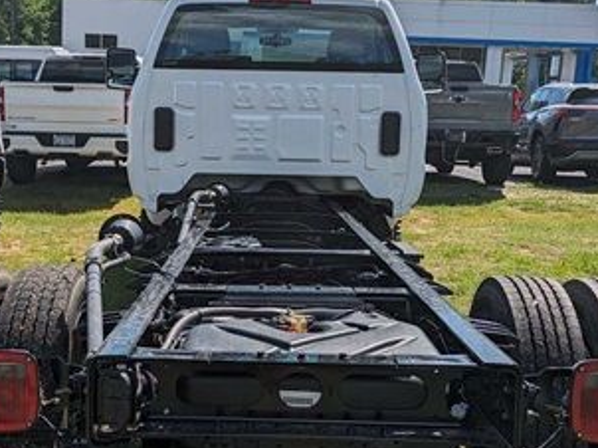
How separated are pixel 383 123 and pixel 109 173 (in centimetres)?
1041

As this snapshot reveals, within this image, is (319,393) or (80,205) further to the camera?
(80,205)

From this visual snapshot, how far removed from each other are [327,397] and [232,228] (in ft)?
7.97

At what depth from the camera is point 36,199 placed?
11.7 metres

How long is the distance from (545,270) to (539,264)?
0.28 meters

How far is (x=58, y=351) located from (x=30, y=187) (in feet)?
34.8

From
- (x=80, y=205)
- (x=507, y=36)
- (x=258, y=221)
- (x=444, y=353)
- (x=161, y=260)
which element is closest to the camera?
(x=444, y=353)

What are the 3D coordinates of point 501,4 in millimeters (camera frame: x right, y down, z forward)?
(9144, -9887, 40123)

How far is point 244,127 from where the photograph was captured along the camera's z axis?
5473mm

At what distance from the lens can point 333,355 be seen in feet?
7.83

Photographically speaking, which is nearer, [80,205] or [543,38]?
[80,205]

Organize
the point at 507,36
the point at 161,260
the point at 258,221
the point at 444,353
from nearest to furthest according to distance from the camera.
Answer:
the point at 444,353 → the point at 161,260 → the point at 258,221 → the point at 507,36

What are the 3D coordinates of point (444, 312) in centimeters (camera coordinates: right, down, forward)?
(49, 30, 295)

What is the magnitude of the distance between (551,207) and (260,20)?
779 cm

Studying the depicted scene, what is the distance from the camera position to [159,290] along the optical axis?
3096mm

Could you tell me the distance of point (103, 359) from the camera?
2299 millimetres

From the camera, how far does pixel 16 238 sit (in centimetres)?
877

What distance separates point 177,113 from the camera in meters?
5.47

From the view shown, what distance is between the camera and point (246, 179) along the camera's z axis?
5.59 metres

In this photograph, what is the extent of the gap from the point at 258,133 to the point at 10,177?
8.87 m

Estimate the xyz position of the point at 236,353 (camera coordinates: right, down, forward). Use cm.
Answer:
(-17, 36, 238)

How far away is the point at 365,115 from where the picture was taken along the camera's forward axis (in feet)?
18.0
